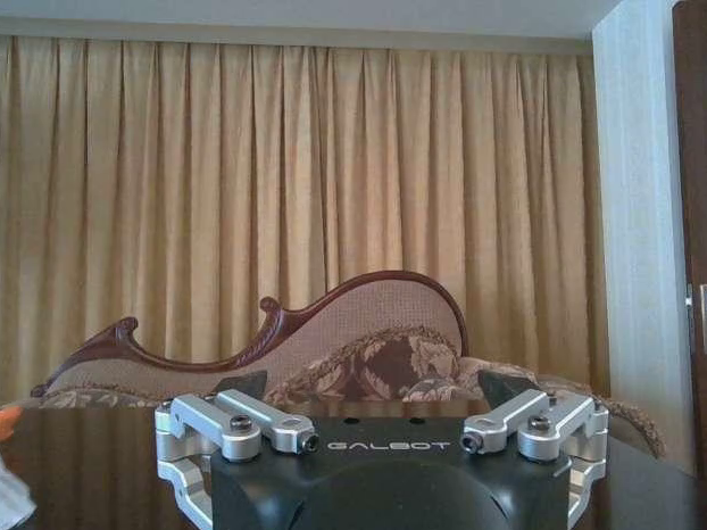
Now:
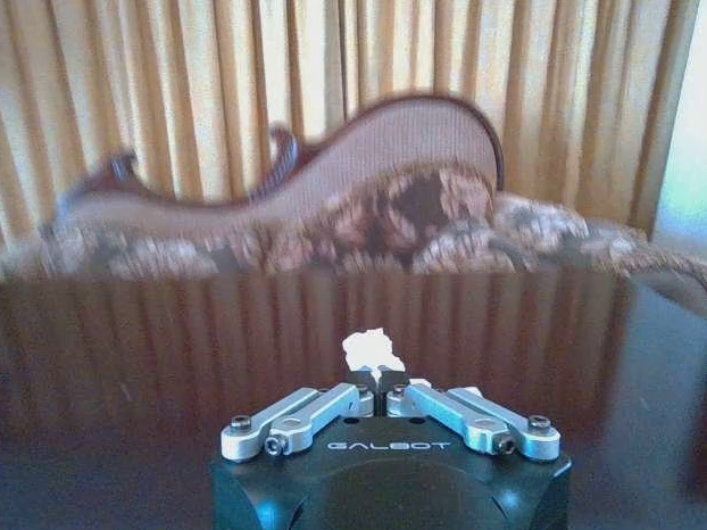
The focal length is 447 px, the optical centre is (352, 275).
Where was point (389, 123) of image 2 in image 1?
[364, 296]
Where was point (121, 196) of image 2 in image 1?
[118, 357]
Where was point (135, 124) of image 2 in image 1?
[138, 296]
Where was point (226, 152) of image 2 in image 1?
[218, 321]
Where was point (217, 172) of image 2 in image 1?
[208, 339]
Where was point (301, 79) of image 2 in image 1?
[289, 260]
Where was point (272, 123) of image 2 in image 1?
[261, 297]
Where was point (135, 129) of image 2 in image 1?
[138, 300]
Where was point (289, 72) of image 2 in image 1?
[279, 255]
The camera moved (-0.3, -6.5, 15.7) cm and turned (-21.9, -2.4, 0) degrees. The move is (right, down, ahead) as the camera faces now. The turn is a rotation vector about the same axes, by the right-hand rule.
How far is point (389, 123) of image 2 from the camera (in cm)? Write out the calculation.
Same point in image 1: (364, 296)
Lens distortion: small
With the camera's turn undone = (364, 296) rotated by (21.9, 2.4, 0) degrees = (384, 119)
Parallax in x = 384 − 389 = -5 px, too small to triangulate
Depth ≈ 155.0 cm
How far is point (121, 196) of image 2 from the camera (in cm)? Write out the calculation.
Same point in image 1: (118, 357)
Lens distortion: small
With the camera's turn undone = (118, 357) rotated by (21.9, 2.4, 0) degrees = (141, 184)
Parallax in x = 141 − 121 = 20 px
Pixels from centre = 141 − 352 = -211 px
Depth = (focal length × move right − pixels from centre × move ahead) ÷ parallax = (447 × (-0.3) − (-211) × 15.7) ÷ 20 = (-134.1 − (-3312.7)) ÷ 20 = 3178.6 ÷ 20 = 158.9 cm
